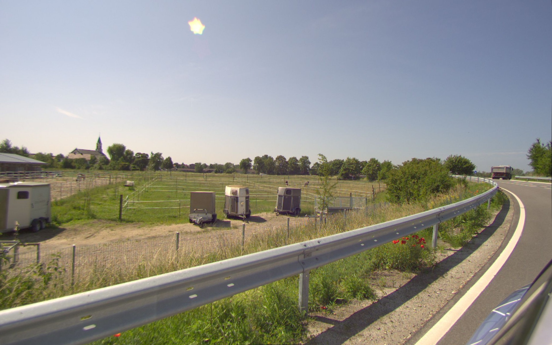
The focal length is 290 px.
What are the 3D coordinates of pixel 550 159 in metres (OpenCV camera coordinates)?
(46.36, -1.49, 47.54)

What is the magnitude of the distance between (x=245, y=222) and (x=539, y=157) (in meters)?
64.4

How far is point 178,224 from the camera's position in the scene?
20696 mm

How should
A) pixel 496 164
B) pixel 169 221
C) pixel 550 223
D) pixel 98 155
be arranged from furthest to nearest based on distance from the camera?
pixel 496 164, pixel 98 155, pixel 169 221, pixel 550 223

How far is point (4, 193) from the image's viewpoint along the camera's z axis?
1491 centimetres

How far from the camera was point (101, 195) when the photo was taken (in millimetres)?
35750

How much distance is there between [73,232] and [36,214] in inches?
95.8

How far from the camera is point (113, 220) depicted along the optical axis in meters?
22.4

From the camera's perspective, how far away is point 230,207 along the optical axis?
2477 centimetres

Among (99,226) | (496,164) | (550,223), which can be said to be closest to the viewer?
(550,223)

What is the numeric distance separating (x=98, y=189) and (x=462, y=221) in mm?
42045

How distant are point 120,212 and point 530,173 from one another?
2672 inches

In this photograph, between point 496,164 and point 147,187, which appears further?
point 496,164

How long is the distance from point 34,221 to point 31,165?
230ft

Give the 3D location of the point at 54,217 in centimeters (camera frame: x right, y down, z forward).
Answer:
(-1433, 308, 1879)

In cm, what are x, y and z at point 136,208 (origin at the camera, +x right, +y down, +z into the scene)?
(-1325, 366, 2791)

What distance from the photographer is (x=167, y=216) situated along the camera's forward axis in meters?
24.6

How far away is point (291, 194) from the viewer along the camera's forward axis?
29000 millimetres

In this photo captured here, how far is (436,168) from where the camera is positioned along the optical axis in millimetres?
29212

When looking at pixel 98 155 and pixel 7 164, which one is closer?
pixel 98 155

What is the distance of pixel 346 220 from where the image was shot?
15664mm

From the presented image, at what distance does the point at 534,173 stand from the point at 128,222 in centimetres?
6722

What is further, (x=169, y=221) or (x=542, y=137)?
(x=542, y=137)
